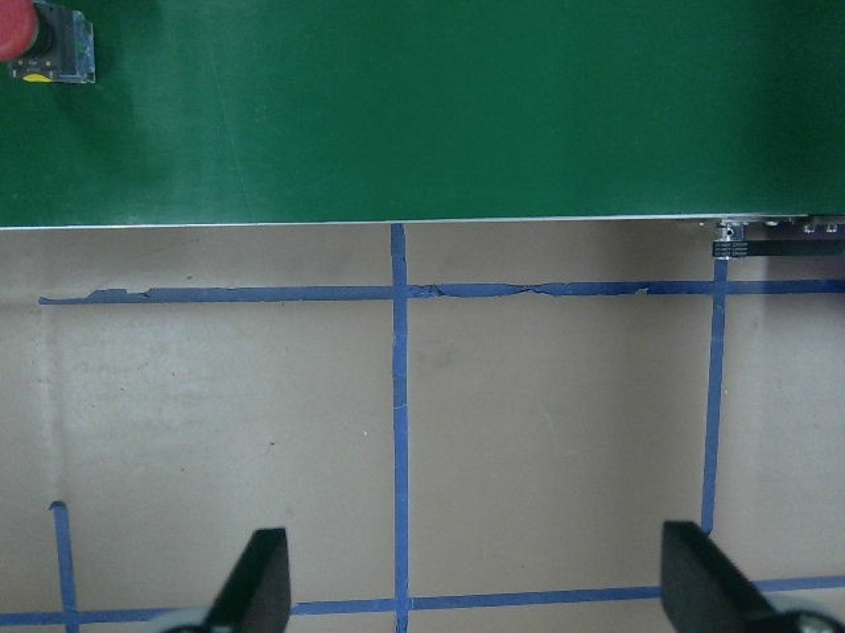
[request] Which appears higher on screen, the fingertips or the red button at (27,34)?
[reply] the red button at (27,34)
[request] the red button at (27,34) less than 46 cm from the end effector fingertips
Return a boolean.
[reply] true
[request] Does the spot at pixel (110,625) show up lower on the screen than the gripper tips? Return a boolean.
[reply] true
